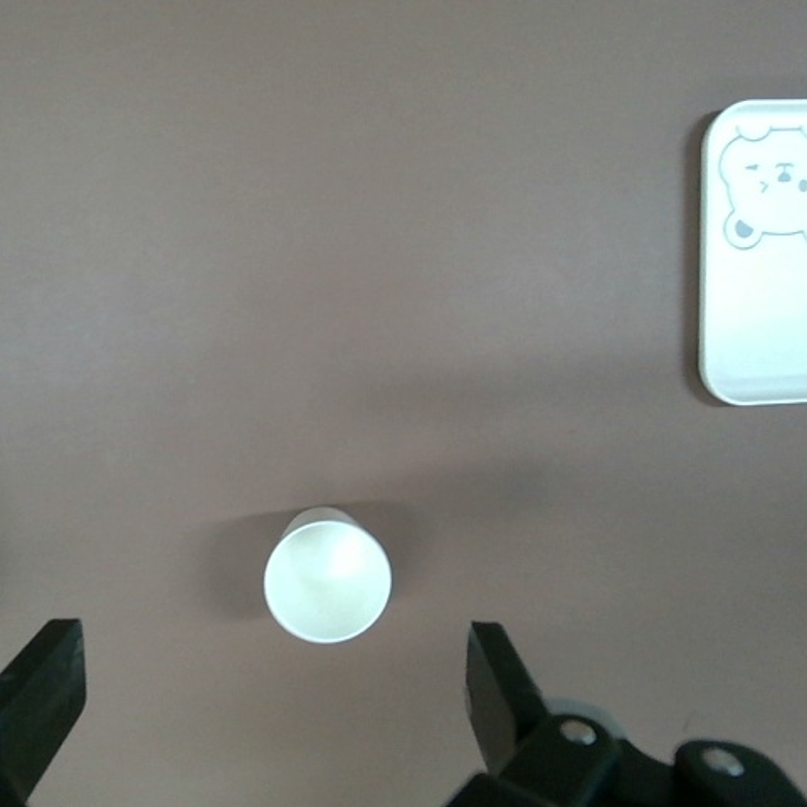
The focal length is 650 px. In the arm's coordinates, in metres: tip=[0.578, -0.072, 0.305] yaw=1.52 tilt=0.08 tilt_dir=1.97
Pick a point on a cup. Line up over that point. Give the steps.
Cup: pixel (335, 555)
Going straight down, the gripper lands at: (270, 475)
Error right in the picture ≈ 0.040 m
Error up in the picture ≈ -0.045 m
Picture right, in the arm's axes = (cos(yaw), sin(yaw)) = (cos(1.52), sin(1.52)) = (0.051, 0.999)
Picture up, in the arm's axes = (-sin(yaw), cos(yaw)) = (-0.999, 0.051)
Move = error right × picture right + error up × picture up = 0.040 × (0.051, 0.999) + (-0.045) × (-0.999, 0.051) = (0.047, 0.038) m
Goal = tip + move = (0.578, -0.072) + (0.047, 0.038) = (0.625, -0.034) m
Distance to move = √(0.047² + 0.038²) = 0.060 m
Lined up before the move (within 0.02 m)? 0.060 ≥ 0.02, so no
